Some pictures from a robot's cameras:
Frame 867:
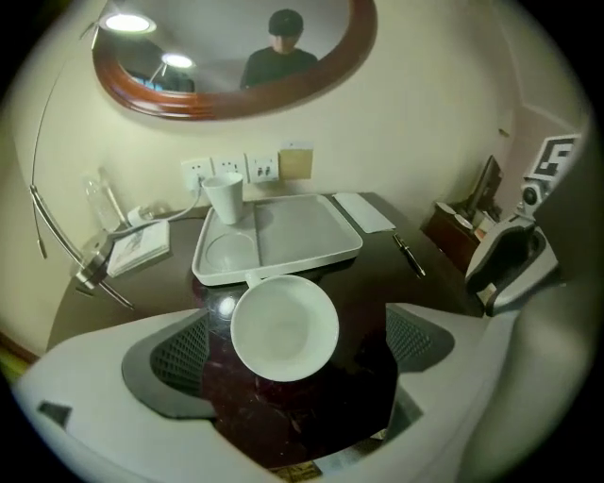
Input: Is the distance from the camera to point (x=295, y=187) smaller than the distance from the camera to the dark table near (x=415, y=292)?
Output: No
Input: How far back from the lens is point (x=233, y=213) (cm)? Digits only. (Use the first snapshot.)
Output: 28.6
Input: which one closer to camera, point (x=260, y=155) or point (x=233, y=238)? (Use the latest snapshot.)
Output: point (x=233, y=238)
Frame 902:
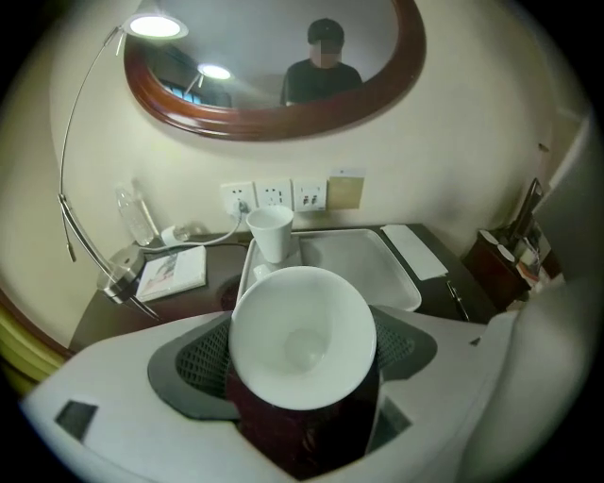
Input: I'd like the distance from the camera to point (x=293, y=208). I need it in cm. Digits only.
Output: 39.0
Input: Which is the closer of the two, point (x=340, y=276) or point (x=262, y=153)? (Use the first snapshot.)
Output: point (x=340, y=276)
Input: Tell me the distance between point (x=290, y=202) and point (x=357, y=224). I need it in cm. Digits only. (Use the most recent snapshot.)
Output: 22.9
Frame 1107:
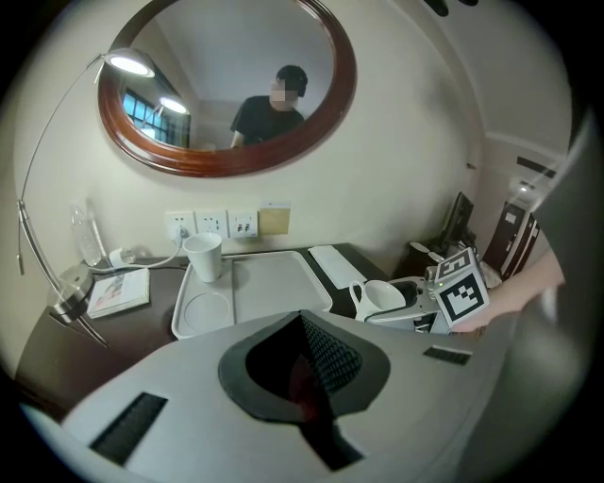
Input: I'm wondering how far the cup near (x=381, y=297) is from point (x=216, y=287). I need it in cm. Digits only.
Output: 35.7
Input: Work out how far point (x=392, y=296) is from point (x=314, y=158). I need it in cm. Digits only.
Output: 43.2
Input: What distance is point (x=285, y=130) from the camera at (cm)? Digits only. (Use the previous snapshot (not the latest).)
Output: 25.9
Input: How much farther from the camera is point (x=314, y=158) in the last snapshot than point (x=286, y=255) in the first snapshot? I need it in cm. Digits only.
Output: 15.9
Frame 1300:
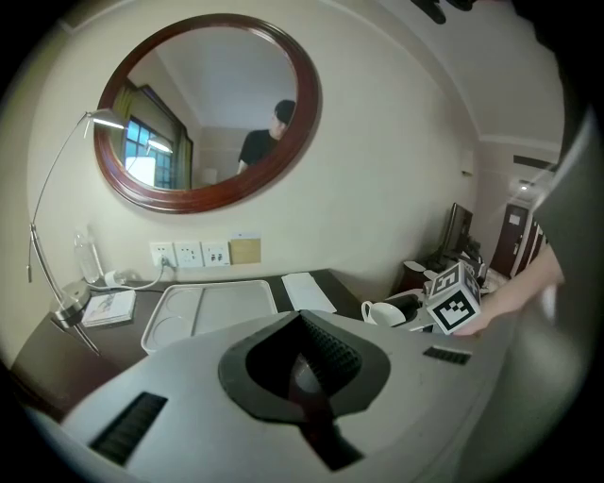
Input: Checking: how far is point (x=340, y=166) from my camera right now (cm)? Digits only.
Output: 49.4
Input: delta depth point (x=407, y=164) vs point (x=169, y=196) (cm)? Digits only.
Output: 29.2
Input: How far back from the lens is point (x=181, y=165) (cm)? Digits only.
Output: 31.4
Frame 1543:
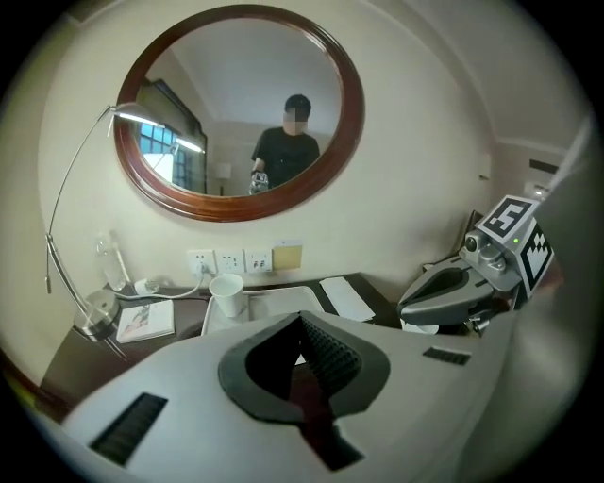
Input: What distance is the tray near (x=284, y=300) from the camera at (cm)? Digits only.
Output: 42.2
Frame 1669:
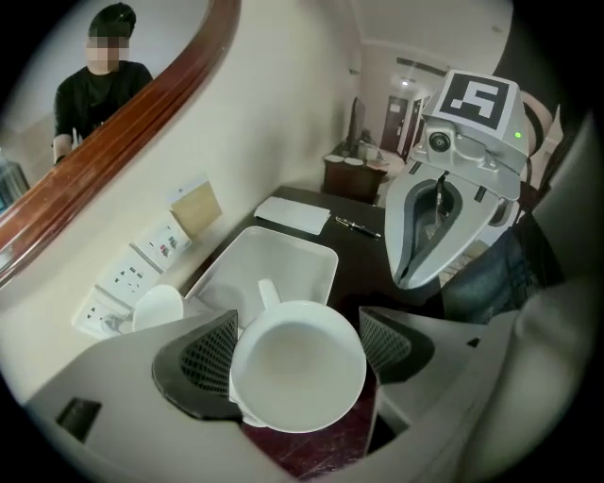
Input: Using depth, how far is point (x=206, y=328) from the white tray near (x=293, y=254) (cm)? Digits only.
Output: 25.4
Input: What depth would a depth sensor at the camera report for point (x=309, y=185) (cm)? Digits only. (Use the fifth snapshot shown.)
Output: 40.4
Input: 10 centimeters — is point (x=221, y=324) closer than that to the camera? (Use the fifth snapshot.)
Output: No
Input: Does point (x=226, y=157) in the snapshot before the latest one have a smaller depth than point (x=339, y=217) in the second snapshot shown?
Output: Yes
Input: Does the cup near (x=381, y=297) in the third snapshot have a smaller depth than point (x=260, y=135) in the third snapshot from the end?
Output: Yes
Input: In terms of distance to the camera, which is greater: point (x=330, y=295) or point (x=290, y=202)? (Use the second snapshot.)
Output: point (x=290, y=202)
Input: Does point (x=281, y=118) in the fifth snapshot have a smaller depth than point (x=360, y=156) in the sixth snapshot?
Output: Yes
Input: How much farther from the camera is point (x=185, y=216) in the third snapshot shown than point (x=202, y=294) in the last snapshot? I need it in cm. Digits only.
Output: 11.3
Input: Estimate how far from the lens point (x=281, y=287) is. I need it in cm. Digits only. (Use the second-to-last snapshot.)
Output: 50.1
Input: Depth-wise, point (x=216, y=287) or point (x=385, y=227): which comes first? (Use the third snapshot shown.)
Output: point (x=216, y=287)
